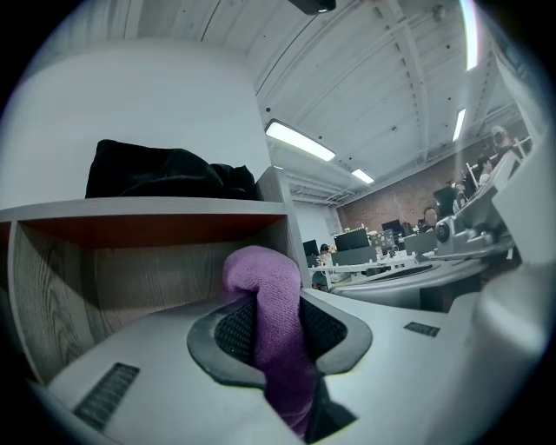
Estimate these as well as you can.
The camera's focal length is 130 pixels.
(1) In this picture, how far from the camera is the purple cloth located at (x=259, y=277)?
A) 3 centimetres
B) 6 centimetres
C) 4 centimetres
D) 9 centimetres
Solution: D)
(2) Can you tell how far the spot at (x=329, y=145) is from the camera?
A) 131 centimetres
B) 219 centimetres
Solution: B)
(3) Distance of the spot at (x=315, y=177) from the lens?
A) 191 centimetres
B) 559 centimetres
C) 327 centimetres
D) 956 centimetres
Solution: C)
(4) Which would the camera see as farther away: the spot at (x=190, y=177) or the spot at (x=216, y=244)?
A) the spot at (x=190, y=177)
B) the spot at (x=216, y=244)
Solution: B)
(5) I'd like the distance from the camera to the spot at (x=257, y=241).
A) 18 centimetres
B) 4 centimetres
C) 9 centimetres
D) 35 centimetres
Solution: A)
